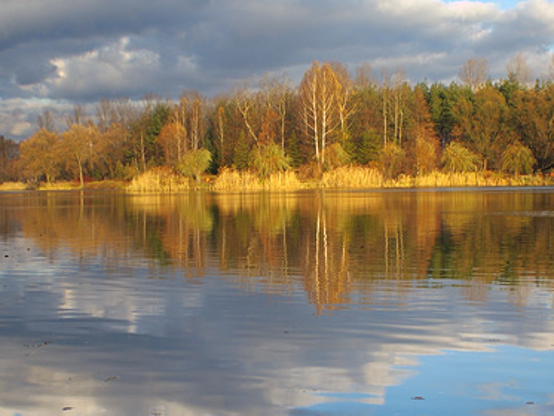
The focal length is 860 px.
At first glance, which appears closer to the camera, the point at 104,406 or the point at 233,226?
the point at 104,406

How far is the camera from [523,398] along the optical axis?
646cm

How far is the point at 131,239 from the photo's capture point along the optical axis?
22557mm

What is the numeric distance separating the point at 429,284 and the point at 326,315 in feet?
9.92

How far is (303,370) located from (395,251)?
1043 cm

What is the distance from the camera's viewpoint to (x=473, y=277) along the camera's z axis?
13565mm

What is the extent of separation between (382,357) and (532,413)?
6.86 feet

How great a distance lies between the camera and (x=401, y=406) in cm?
633

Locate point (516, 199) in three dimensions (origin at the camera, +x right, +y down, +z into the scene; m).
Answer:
(11.71, -0.37, 42.02)

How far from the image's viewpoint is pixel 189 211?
36864mm

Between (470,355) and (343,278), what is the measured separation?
18.9 ft

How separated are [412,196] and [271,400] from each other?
137ft

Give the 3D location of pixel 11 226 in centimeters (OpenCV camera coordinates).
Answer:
(-940, 67, 3032)

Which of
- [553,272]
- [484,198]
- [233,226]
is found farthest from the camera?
[484,198]

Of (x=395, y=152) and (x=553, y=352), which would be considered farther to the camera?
(x=395, y=152)

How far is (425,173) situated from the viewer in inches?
2783

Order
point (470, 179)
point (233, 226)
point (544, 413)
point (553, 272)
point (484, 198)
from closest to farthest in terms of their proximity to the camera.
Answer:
point (544, 413), point (553, 272), point (233, 226), point (484, 198), point (470, 179)

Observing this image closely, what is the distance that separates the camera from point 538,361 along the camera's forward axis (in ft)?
25.3

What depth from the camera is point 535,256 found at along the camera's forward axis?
53.4 feet

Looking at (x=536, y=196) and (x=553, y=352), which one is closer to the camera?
(x=553, y=352)

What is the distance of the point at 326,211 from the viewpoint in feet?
111

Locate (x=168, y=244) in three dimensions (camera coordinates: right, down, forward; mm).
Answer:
(-2628, 893, 20762)

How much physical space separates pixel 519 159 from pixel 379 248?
6017 cm
